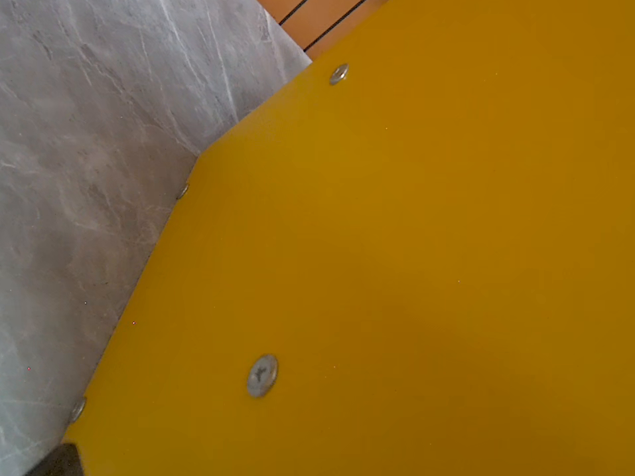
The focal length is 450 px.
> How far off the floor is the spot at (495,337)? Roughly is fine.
20 cm
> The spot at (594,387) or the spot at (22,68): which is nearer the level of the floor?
the spot at (22,68)
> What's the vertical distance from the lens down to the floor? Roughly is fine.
24 cm
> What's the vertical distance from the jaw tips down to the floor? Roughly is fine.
16 cm
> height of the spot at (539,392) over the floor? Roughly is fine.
21 cm
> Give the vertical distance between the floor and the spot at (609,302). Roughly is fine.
22 cm
